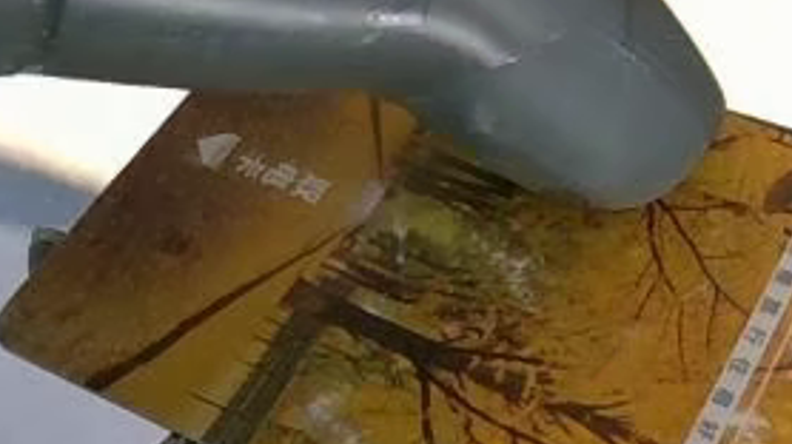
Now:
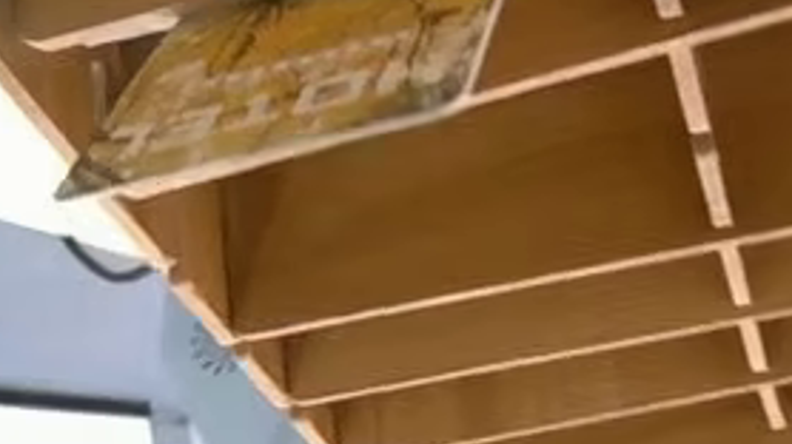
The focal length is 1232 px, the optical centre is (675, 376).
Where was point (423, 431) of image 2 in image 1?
out of view
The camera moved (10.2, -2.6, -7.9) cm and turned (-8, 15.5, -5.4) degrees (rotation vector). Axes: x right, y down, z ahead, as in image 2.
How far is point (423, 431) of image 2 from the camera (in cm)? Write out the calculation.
In image 1: out of view, so can't triangulate
Depth: about 29.6 cm
